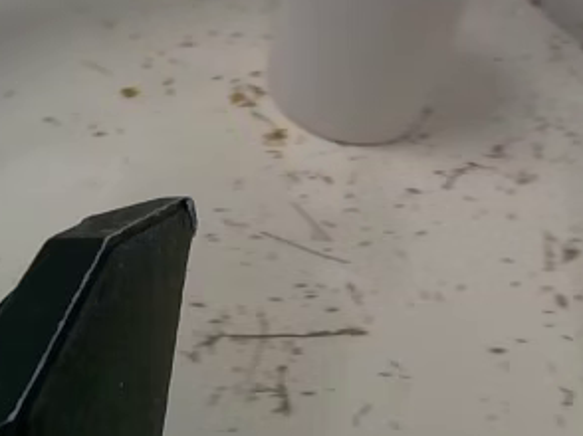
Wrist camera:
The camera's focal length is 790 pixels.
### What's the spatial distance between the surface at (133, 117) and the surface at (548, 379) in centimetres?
19.2

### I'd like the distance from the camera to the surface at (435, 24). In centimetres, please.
30.5

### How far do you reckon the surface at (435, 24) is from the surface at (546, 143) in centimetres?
9.7

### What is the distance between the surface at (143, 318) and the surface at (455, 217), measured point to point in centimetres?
25.1

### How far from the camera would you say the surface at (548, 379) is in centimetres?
28.1

